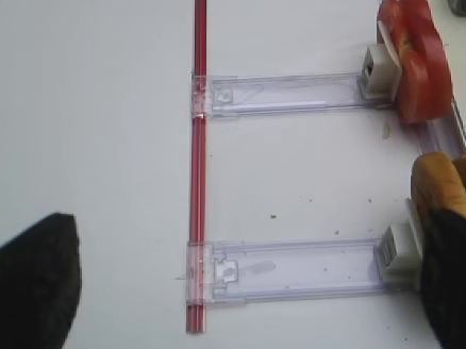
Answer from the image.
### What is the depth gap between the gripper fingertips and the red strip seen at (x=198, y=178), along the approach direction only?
About 229 mm

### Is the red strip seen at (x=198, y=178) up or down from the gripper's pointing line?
Down

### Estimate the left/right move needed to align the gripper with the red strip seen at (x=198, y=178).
Left: 34 mm

